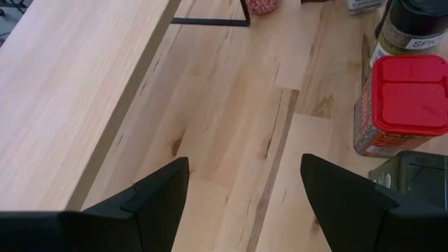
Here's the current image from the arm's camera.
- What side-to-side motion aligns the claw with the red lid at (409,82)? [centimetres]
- right: 12.8 centimetres
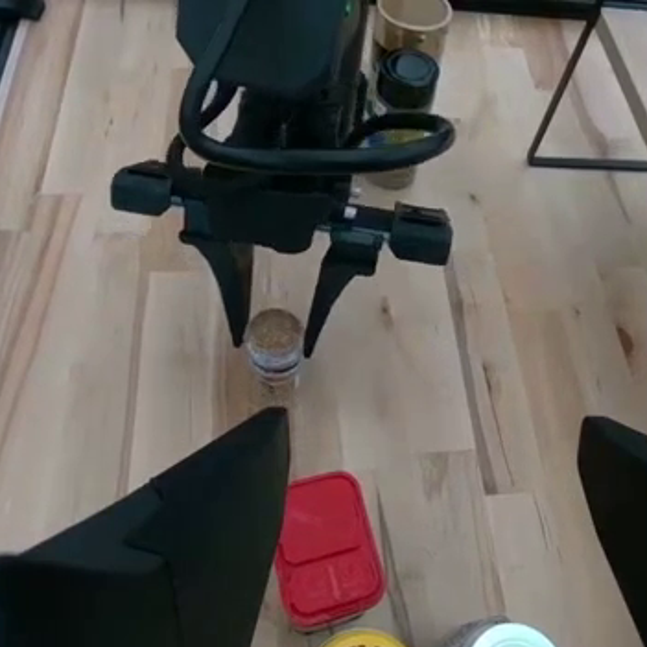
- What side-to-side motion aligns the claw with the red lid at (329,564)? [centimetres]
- left: 3.5 centimetres
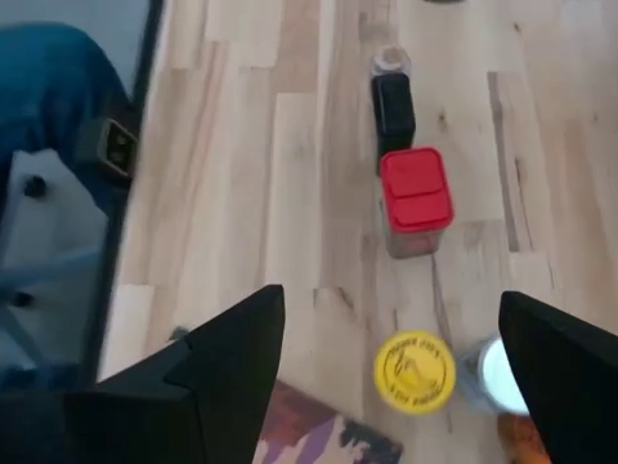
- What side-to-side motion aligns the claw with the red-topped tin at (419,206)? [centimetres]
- right: 3.6 centimetres
